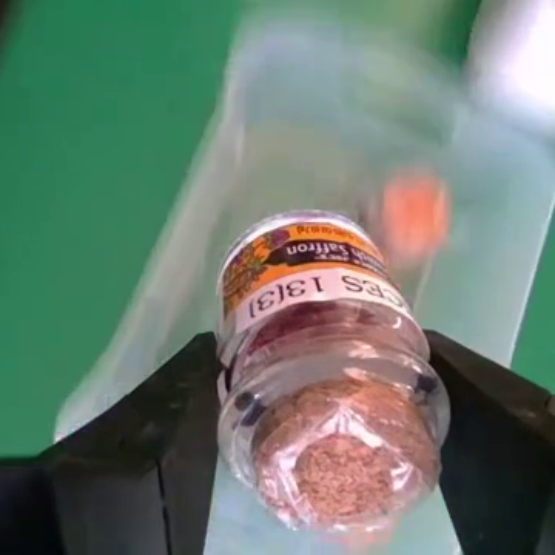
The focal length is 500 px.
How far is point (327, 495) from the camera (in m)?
0.077
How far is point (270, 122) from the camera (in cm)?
28.3
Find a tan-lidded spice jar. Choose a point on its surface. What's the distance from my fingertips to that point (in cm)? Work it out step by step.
Where the fingertips would meet: at (311, 361), depth ≈ 10.9 cm
Tan-lidded spice jar: at (335, 410), depth ≈ 7.5 cm
Forward = object depth - fingertip depth = 7.5 - 10.9 = -3.4 cm
Right of the fingertips ≈ 0.0 cm
Down from the fingertips ≈ 0.2 cm
Straight-line distance = sqrt(forward^2 + right^2 + down^2) = sqrt((-3.4)^2 + 0.0^2 + 0.2^2) = 3.4 cm
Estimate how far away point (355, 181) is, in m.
0.281
